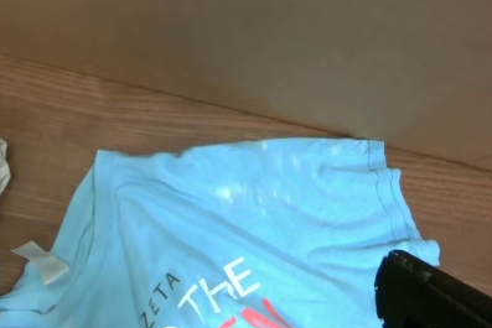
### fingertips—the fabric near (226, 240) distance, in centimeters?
32.4

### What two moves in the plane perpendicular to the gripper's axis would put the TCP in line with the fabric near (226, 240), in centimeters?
right: 3.7 / down: 21.3

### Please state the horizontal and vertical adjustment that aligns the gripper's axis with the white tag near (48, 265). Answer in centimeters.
left: 13.1 / down: 21.2

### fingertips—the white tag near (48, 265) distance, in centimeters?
32.3

